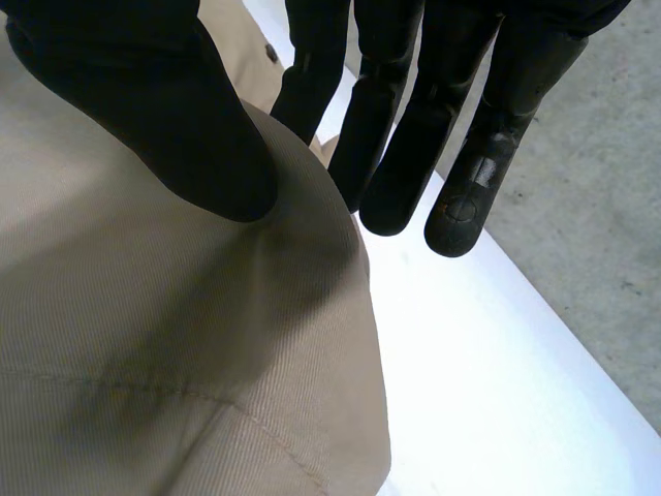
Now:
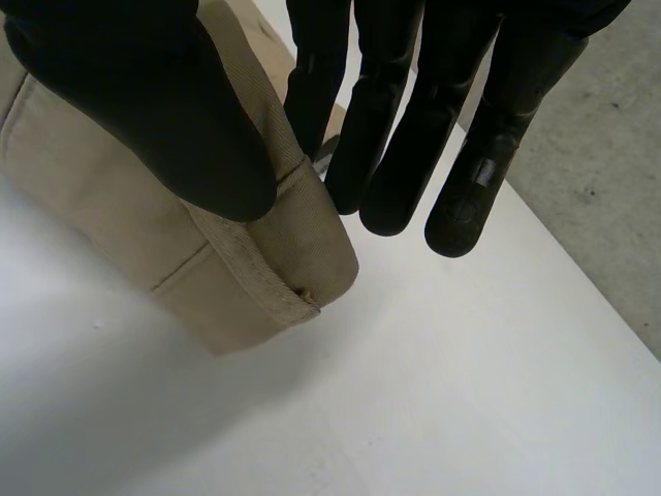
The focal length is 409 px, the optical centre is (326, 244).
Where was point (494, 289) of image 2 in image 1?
[446, 280]
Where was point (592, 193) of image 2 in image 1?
[520, 195]
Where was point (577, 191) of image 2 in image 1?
[507, 193]
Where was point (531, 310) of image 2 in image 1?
[477, 297]
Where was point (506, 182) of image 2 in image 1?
hidden
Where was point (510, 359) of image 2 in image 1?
[465, 338]
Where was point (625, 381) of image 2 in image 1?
[553, 356]
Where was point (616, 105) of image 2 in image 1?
[536, 119]
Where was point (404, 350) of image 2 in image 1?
[381, 332]
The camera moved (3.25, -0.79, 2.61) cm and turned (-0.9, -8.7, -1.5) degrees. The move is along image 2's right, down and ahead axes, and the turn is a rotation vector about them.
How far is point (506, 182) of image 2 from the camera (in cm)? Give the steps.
Same point in image 1: hidden, so can't triangulate
Depth: about 63.6 cm
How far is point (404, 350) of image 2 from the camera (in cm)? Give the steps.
Same point in image 1: (381, 332)
Lens distortion: small
With the camera's turn undone = (381, 332) rotated by (0.9, 8.7, 1.5) degrees = (443, 330)
Shift in x = 443 - 404 = 39 px
Pixels from centre = 443 - 326 = 117 px
Depth = (focal length * move right - pixels from centre * move ahead) / shift = (409 * 3.25 - 117 * 2.61) / 39 = (1329.25 - 305.37) / 39 = 1023.88 / 39 = 26.3 cm
